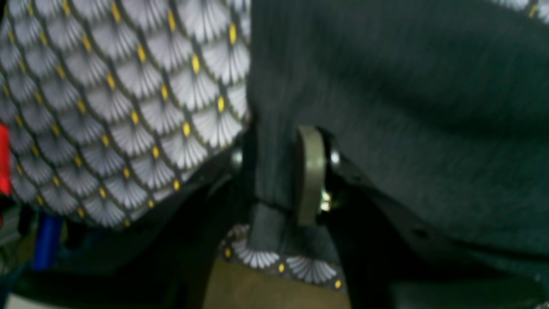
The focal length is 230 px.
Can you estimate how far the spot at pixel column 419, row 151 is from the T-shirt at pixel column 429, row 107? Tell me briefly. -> About 1.0 in, straight-line.
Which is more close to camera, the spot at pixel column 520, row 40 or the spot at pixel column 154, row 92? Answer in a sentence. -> The spot at pixel column 520, row 40 is in front.
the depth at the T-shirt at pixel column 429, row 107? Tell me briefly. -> Looks like 4.9 in.
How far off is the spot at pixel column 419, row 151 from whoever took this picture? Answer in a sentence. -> I'd estimate 5.3 in.
